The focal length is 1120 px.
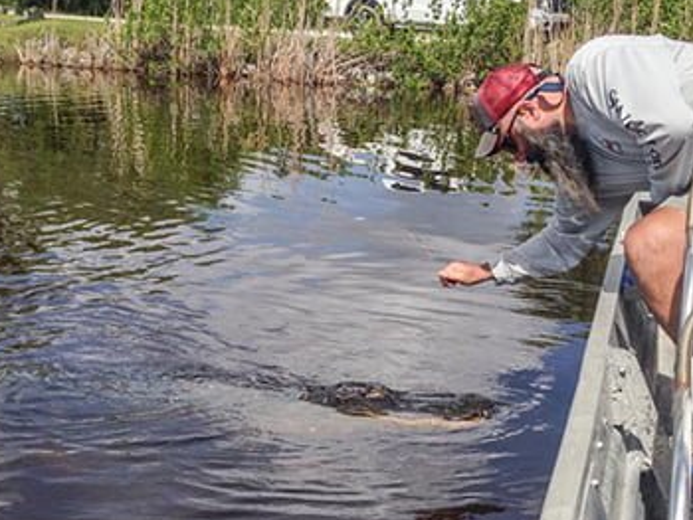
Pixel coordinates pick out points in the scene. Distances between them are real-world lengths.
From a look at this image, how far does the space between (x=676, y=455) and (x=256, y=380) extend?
4.08m

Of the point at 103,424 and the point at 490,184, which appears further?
the point at 490,184

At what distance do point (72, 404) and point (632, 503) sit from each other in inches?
115

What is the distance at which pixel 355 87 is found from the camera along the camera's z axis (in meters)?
24.4

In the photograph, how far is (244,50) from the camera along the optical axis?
24703mm

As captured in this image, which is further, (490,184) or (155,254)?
(490,184)

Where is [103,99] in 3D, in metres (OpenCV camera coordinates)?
(-4.64, -3.06, 21.63)

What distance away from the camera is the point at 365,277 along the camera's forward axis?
27.7ft

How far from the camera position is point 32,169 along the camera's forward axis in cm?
1291

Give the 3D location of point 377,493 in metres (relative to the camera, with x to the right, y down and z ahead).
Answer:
(0.12, 0.94, 4.45)

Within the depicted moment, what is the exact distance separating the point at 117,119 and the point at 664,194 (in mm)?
15583

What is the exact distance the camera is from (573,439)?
289 cm

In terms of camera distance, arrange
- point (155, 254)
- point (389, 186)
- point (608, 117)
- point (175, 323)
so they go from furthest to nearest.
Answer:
point (389, 186)
point (155, 254)
point (175, 323)
point (608, 117)

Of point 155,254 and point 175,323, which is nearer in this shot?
point 175,323

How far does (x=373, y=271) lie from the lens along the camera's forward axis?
8.67 metres

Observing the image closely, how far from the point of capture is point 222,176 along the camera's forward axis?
1321 cm

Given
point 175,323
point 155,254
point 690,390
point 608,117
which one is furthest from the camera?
point 155,254

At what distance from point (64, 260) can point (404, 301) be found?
2.62 meters

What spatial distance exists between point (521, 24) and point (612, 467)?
782 inches

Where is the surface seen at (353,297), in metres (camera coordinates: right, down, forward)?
(0.05, 0.26, 7.80)

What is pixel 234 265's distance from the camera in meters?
8.53

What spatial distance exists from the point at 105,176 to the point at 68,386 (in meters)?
7.48

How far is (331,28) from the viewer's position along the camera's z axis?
79.0 feet
